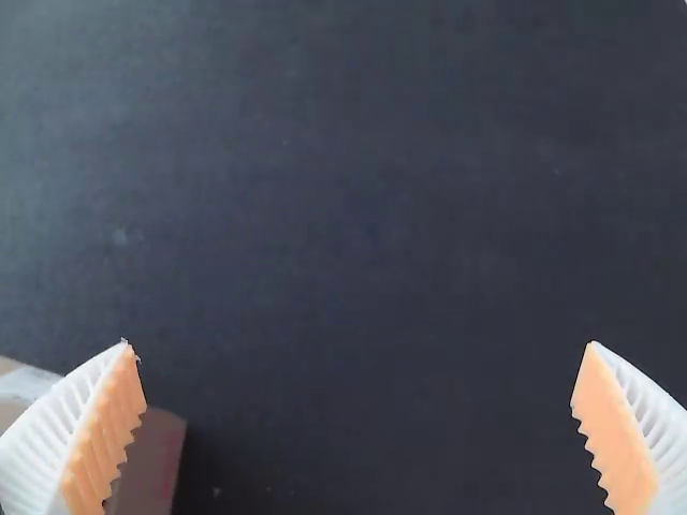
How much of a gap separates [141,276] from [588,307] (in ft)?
1.05

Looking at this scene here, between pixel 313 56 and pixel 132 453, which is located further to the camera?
pixel 313 56

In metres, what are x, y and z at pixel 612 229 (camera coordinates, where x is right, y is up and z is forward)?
(0.195, 0.031, 0.402)

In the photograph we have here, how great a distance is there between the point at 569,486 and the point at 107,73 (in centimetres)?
52.9

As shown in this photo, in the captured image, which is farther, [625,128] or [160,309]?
[625,128]

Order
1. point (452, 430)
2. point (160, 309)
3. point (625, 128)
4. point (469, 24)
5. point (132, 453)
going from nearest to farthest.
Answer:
1. point (132, 453)
2. point (452, 430)
3. point (160, 309)
4. point (625, 128)
5. point (469, 24)

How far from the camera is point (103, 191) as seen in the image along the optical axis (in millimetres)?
443

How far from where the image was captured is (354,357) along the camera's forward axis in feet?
1.23

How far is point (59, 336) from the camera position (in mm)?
392

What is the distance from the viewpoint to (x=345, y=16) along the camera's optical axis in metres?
0.51

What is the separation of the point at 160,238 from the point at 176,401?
0.12m

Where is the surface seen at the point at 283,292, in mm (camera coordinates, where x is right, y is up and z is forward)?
(-45, -15, 397)

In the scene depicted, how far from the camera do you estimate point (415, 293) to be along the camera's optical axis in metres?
0.39

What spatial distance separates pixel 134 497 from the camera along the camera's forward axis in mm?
282

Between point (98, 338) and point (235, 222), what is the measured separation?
0.439ft

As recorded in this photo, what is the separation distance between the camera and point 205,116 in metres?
0.47

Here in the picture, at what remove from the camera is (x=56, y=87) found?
0.50 meters

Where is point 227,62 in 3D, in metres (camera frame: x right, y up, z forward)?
(-0.112, 0.186, 0.491)

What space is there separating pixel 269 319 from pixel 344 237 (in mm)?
77

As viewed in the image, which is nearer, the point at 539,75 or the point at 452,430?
the point at 452,430

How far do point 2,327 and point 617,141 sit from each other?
528mm

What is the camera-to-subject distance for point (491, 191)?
16.53 inches

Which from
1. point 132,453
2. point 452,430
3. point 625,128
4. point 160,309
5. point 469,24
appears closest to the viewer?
point 132,453
